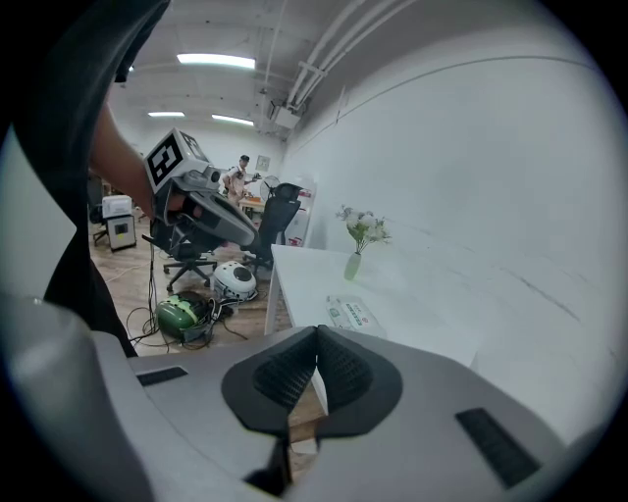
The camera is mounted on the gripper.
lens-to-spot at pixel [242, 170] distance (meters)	2.8
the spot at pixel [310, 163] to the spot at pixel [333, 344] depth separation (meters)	2.2
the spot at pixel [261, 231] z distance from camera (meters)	1.6
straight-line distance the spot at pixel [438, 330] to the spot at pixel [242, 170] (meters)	3.8
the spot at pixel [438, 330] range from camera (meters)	0.5
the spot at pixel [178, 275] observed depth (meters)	1.4
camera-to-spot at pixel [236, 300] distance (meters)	1.5
